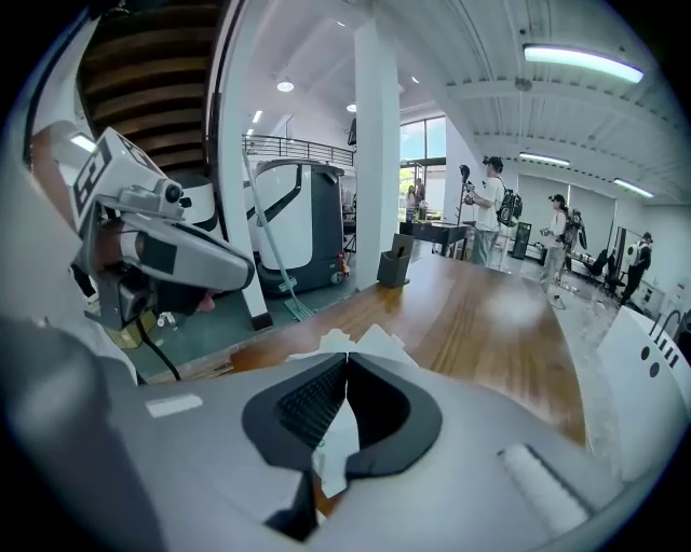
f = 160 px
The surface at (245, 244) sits seventy-five centimetres from the camera.
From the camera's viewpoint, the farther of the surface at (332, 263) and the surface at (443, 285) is the surface at (332, 263).
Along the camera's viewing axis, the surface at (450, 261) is seventy-five centimetres out.
